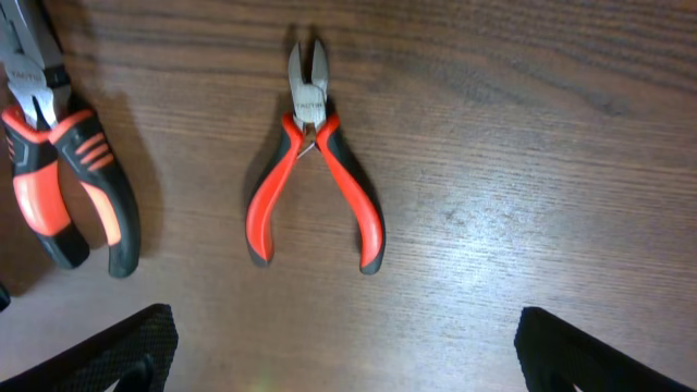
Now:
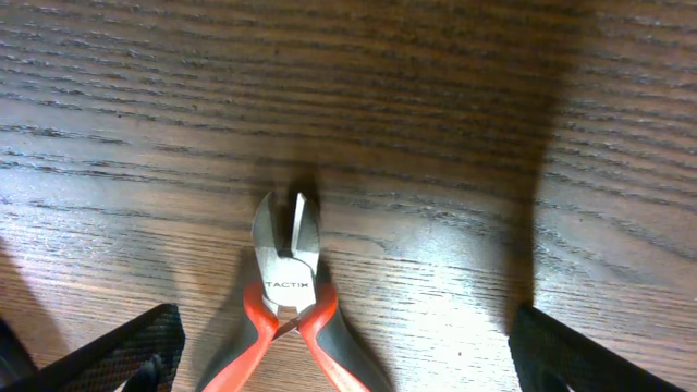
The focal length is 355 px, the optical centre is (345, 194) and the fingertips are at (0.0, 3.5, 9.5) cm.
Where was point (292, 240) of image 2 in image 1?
[312, 72]
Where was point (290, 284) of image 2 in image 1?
[310, 105]
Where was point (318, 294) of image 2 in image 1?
[328, 114]
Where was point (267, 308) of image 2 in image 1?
[296, 125]
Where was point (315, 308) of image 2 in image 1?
[325, 122]
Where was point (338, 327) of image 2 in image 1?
[340, 143]
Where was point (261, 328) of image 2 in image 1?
[293, 138]
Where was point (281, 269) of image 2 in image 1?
[305, 93]
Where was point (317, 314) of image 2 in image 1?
[327, 125]
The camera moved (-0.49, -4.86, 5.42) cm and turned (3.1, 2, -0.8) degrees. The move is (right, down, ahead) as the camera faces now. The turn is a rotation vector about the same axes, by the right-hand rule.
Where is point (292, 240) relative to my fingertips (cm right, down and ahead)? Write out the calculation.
Match in image 1: (312, 72)
Lens distortion: small
With the camera's turn undone = (312, 72) rotated by (-3.1, -2, 0.8) degrees = (302, 92)
Shift in y = 92 - 240 = -148 px
Pixels from centre = 92 - 194 = -102 px
Depth = (focal length · move down - pixels from centre · move ahead) / shift = (355 · (-4.86) - (-102) · 5.42) / (-148) = (-1725.3 - (-552.84)) / (-148) = -1172.46 / (-148) = 7.9 cm
Right of the camera = (x - centre x) · depth / focal length = (292 - 345) · 7.9 / 355 = -1.2 cm
Down from the camera = (y - centre y) · depth / focal length = (240 - 194) · 7.9 / 355 = 1.0 cm
Offset = (right, down, depth) - fingertips = (-1.2, 1.0, 7.9) - (0.0, 3.5, 9.5) = (-1.2, -2.5, -1.6) cm
If I closed now, would that point be between the fingertips? no
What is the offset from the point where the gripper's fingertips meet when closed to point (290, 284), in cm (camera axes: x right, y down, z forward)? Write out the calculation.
Match in image 1: (310, 105)
Lens distortion: small
With the camera's turn undone = (310, 105) rotated by (-3.1, -2, 0.8) degrees = (299, 124)
Shift in y = 124 - 284 = -160 px
Pixels from centre = 124 - 194 = -70 px
Depth = (focal length · move down - pixels from centre · move ahead) / shift = (355 · (-4.86) - (-70) · 5.42) / (-160) = (-1725.3 - (-379.4)) / (-160) = -1345.9 / (-160) = 8.4 cm
Right of the camera = (x - centre x) · depth / focal length = (290 - 345) · 8.4 / 355 = -1.3 cm
Down from the camera = (y - centre y) · depth / focal length = (284 - 194) · 8.4 / 355 = 2.1 cm
Offset = (right, down, depth) - fingertips = (-1.3, 2.1, 8.4) - (0.0, 3.5, 9.5) = (-1.3, -1.4, -1.1) cm
If I closed now, would that point be between the fingertips? maybe
